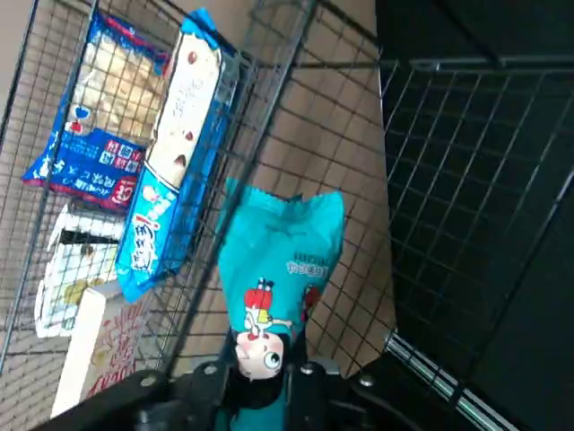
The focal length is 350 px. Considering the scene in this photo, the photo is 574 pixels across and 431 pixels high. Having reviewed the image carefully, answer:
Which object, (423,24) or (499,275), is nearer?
(423,24)

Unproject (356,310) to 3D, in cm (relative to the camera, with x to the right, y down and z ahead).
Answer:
(15.8, 21.6, 80.3)

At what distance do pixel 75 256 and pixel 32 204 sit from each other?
8.7cm

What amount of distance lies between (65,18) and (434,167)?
566 millimetres

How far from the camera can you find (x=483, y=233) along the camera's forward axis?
58.2 centimetres

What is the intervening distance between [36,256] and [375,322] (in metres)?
0.714

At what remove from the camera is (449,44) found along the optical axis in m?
0.497

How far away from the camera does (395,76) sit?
61.2 centimetres

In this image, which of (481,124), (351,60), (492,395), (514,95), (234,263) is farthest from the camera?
(492,395)

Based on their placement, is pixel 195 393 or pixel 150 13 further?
pixel 150 13

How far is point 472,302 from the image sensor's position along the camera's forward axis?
66.6 centimetres

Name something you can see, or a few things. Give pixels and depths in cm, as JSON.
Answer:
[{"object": "teal chips bag", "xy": [283, 260], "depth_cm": 12.4}]

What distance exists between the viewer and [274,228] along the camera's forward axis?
132 mm

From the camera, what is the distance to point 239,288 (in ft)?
0.392

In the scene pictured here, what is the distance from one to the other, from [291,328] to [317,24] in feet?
1.694

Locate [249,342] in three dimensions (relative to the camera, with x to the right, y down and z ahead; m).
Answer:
(-0.013, 0.043, 0.118)

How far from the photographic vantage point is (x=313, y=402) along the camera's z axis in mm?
86

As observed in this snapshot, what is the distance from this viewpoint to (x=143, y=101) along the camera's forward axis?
393mm
